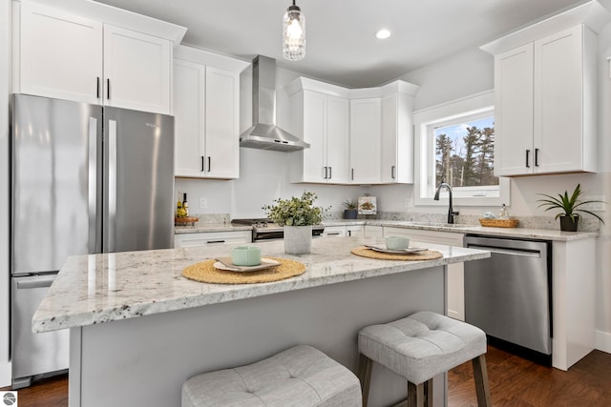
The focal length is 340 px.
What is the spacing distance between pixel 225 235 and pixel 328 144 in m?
1.80

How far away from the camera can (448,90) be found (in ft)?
12.5

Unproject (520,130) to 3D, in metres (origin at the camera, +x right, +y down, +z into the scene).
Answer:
(1.82, -0.62, 2.85)

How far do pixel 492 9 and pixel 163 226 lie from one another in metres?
3.24

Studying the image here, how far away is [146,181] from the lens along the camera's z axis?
2.51 m

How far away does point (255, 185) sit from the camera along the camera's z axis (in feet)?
13.0

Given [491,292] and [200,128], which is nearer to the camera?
[491,292]

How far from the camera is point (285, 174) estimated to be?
13.9 feet

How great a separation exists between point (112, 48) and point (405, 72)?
328 cm

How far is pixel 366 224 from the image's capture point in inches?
158

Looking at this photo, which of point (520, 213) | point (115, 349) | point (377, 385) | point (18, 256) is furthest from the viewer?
point (520, 213)

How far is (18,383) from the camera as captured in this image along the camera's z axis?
2141 mm

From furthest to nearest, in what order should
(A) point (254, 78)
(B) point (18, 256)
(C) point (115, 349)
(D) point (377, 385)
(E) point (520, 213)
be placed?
(A) point (254, 78)
(E) point (520, 213)
(B) point (18, 256)
(D) point (377, 385)
(C) point (115, 349)

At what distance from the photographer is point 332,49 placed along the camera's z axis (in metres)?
3.62

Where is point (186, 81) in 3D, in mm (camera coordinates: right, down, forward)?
(-1125, -1156, 3189)

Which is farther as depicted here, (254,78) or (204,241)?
(254,78)

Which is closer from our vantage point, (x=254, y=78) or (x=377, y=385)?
(x=377, y=385)

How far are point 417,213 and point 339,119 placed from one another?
5.02ft

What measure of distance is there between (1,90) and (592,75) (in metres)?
4.24

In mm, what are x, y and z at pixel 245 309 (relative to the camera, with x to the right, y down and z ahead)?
(-213, 378, 1201)

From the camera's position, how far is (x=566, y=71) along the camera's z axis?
2.59m

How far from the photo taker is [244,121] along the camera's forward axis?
3.93 m

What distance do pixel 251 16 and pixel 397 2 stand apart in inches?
49.3
